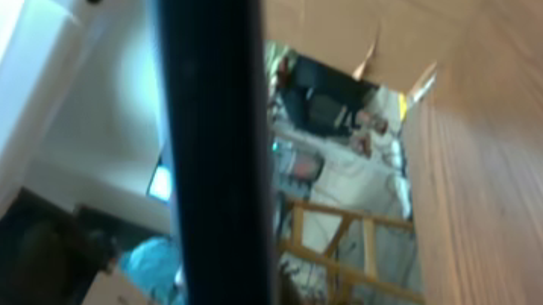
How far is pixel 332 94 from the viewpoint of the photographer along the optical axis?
3.474m

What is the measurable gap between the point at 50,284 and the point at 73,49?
0.159m

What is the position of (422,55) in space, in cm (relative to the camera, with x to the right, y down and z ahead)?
(23.4, -15.2, 76.1)

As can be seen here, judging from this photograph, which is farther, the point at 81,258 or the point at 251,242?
the point at 81,258

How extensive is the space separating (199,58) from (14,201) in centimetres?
30.9

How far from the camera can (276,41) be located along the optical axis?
0.781 metres

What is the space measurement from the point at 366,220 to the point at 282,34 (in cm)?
183.5

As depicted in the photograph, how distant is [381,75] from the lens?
79.2 cm

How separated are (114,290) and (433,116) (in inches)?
21.55

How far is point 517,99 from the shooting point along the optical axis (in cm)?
54.1

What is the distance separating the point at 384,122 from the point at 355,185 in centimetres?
50.4

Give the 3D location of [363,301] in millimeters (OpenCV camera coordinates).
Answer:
(475, 767, 2626)

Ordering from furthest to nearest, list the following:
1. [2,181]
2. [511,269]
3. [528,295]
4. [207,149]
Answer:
[511,269] → [528,295] → [2,181] → [207,149]

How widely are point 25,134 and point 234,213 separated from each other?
0.222 m

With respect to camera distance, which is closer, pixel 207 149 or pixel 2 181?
pixel 207 149

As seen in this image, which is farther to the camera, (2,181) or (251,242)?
(2,181)

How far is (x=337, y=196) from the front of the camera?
3638 millimetres

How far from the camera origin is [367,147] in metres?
3.532

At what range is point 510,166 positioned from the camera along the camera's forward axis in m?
0.514

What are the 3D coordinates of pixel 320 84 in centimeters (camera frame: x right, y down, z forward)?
(34.6, -48.4, 345.8)

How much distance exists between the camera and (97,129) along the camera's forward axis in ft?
12.148

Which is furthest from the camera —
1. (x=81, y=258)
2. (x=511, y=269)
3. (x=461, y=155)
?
(x=461, y=155)

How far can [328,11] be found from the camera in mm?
737
